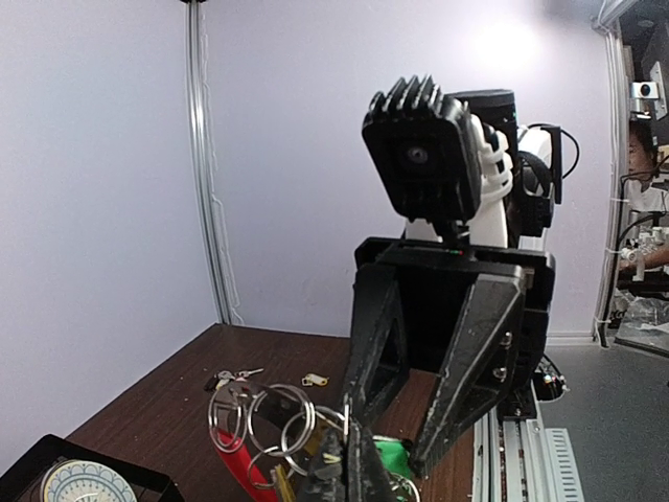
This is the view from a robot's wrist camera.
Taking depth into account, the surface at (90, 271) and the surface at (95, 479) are 41.5 centimeters apart.
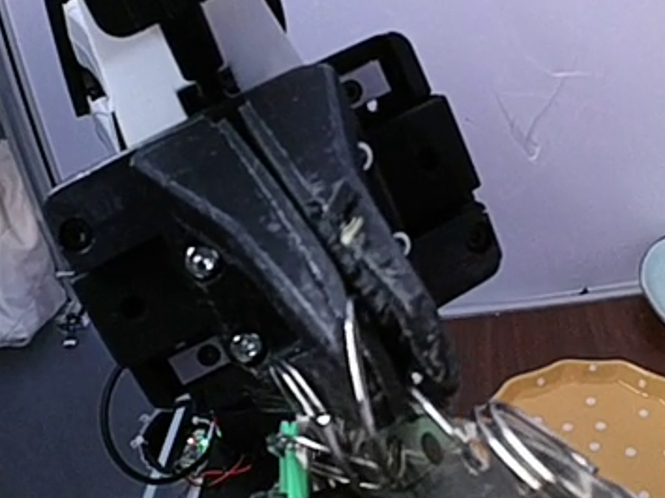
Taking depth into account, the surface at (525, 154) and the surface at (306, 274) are 55.0 centimeters apart.
